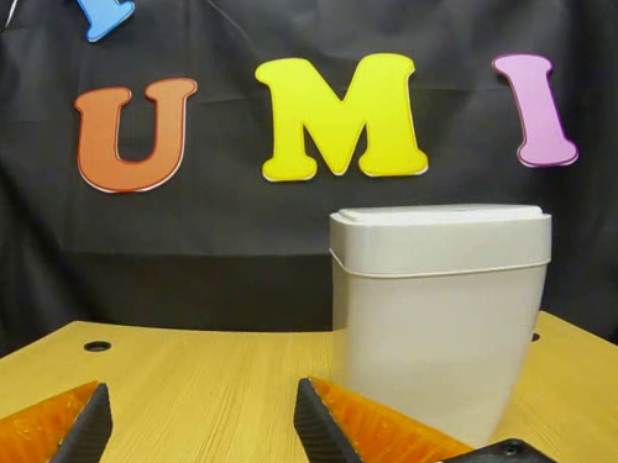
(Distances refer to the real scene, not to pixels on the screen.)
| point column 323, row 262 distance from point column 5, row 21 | 1077 mm |
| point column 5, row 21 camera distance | 678 mm |
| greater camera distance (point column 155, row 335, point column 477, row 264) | point column 155, row 335 |
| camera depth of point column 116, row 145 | 726 mm |
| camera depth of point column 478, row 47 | 738 mm |
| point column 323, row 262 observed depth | 738 mm |
